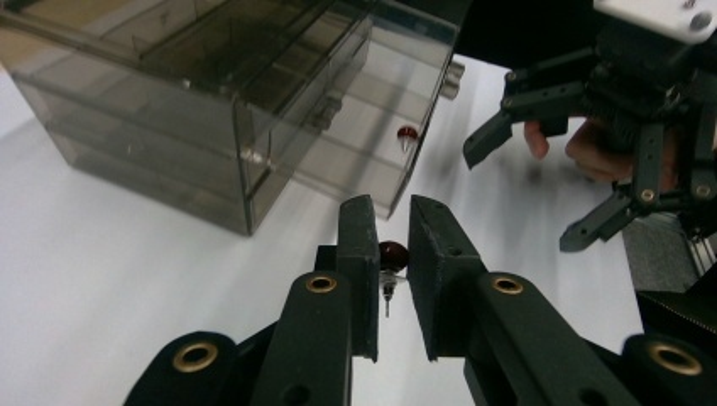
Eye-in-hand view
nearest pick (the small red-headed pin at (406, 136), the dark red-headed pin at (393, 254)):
dark red-headed pin
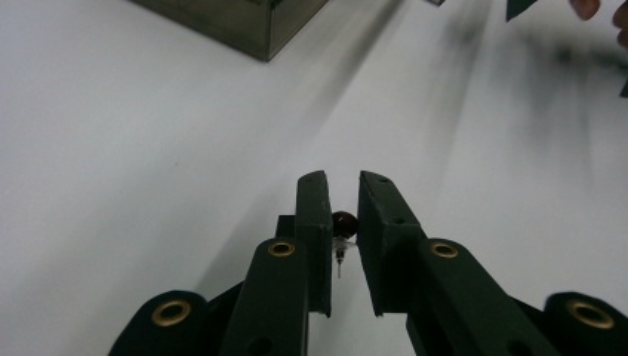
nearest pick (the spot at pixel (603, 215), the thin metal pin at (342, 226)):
thin metal pin at (342, 226)
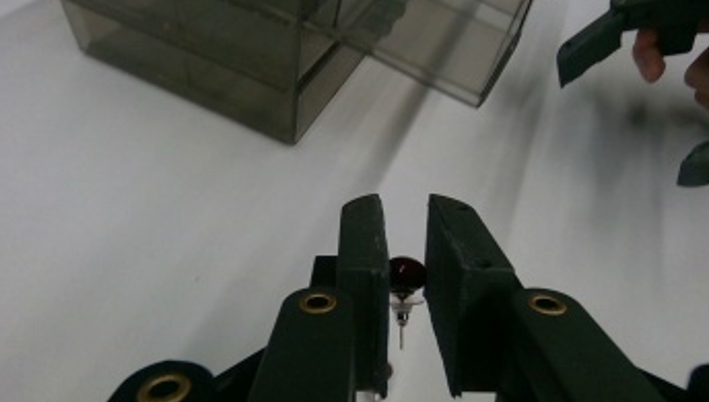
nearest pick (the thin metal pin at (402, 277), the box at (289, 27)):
thin metal pin
